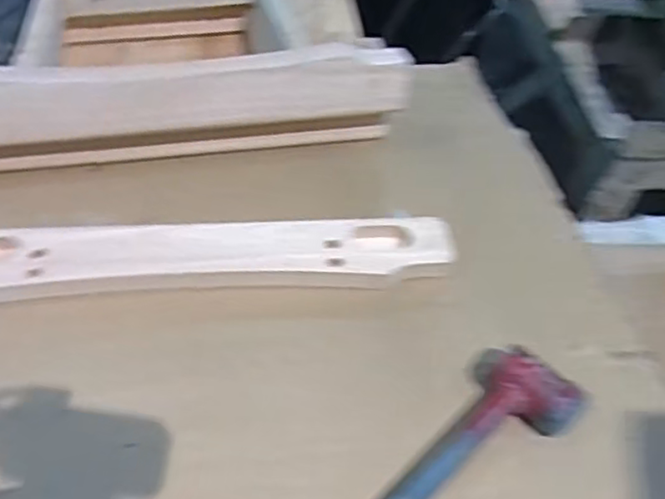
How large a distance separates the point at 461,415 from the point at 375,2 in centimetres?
92.9

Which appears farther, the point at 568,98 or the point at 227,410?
the point at 568,98

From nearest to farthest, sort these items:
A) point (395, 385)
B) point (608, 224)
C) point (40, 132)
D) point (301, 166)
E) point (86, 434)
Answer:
point (86, 434) → point (395, 385) → point (40, 132) → point (301, 166) → point (608, 224)

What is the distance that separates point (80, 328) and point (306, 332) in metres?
0.196

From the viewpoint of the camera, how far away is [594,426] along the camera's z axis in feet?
1.815

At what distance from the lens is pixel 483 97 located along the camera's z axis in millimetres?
842

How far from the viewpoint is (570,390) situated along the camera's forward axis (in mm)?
543

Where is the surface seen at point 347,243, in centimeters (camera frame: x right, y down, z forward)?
(1.4, -0.6, 63.3)

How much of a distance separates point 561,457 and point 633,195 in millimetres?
452

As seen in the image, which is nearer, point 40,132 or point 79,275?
point 79,275

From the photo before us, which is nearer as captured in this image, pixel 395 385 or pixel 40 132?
pixel 395 385

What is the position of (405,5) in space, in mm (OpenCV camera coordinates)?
(128, -433, 1204)

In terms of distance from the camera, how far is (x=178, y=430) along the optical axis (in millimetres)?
520

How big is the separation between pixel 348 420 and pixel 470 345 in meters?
0.131

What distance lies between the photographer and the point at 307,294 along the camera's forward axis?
60.5 centimetres

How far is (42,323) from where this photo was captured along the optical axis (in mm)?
557

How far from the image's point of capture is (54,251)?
0.592 meters

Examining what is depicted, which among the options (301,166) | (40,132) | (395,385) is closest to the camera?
(395,385)

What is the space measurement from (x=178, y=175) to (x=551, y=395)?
1.416 ft

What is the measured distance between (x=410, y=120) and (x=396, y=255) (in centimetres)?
22.0

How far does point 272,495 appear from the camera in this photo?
514mm

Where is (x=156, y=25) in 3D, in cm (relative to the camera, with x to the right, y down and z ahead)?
(-24.1, -30.6, 89.9)

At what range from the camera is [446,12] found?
120.4cm
